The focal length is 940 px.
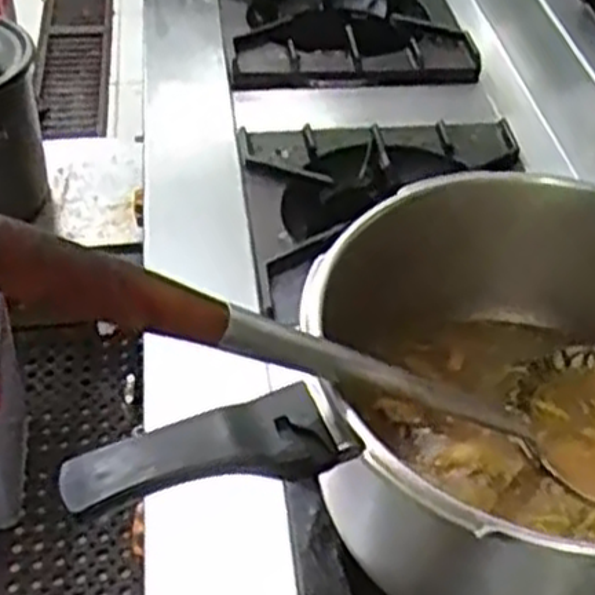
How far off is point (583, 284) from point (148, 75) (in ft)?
2.436

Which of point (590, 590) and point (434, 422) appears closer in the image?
point (590, 590)

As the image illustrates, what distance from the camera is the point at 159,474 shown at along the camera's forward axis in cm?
50.0

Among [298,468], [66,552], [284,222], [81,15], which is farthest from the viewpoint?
[81,15]

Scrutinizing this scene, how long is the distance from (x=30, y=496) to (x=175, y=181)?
0.582 metres

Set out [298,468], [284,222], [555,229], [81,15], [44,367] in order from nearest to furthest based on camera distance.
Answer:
1. [298,468]
2. [555,229]
3. [284,222]
4. [44,367]
5. [81,15]

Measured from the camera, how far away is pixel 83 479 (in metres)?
0.488

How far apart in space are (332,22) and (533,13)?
0.922ft

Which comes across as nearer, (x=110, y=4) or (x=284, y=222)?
(x=284, y=222)

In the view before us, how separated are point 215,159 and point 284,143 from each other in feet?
1.623

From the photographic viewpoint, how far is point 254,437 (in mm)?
522

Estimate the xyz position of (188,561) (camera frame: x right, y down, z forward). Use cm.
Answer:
(-9.1, 21.7, 79.3)

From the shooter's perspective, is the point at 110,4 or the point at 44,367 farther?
the point at 110,4

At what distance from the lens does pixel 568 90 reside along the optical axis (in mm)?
1130

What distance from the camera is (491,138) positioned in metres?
1.059

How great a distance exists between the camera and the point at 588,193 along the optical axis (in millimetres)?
626

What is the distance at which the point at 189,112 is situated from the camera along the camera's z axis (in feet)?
4.527

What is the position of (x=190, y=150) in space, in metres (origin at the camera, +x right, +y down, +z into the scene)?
(-0.167, -0.230, 1.468)

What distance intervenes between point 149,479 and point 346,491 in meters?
0.167

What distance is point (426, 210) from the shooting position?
0.643 m

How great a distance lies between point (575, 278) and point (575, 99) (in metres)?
0.499

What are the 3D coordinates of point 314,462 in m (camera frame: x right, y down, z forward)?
(0.009, 0.089, 0.520)

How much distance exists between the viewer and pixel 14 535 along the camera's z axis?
1516mm
